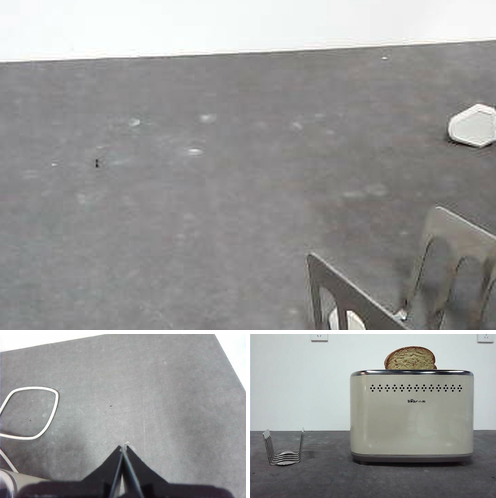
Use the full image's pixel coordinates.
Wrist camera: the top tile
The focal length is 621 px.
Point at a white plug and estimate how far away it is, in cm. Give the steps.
Position in the image: (474, 124)
Edges: (473, 106), (473, 147)
Size in pixels = 147 − 106 = 41 px
Actual size ≈ 3.3 cm
Distance from the camera = focal length × actual size ÷ size in pixels = 621 × 3.3 ÷ 41 = 50.0 cm
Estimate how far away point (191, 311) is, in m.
0.329
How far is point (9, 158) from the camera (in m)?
0.487
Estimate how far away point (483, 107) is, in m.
0.505
